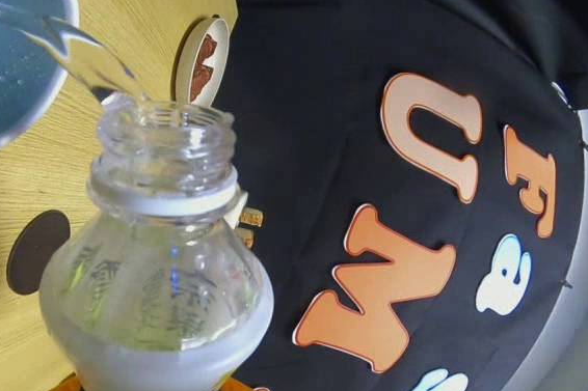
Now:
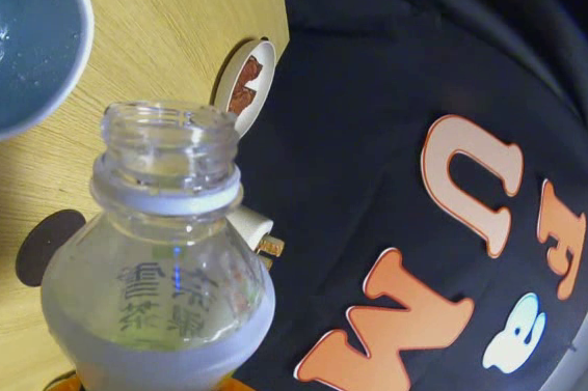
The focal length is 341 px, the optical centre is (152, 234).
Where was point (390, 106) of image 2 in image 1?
[344, 69]
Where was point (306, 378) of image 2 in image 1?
[305, 342]
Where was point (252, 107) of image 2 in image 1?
[212, 83]
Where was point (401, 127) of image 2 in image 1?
[357, 87]
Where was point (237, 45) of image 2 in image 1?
[191, 25]
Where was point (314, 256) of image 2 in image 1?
[292, 221]
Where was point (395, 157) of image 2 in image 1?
[355, 116]
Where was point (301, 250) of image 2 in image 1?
[279, 216]
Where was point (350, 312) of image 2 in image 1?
[336, 271]
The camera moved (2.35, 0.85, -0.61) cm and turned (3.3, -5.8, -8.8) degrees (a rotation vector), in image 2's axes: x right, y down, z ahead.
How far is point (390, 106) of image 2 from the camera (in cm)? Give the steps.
Same point in image 1: (344, 69)
Lens distortion: too large to triangulate
Depth by eye ≈ 60.4 cm
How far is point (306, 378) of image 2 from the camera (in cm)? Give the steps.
Same point in image 1: (305, 342)
Lens distortion: too large to triangulate
Depth by eye ≈ 61.8 cm
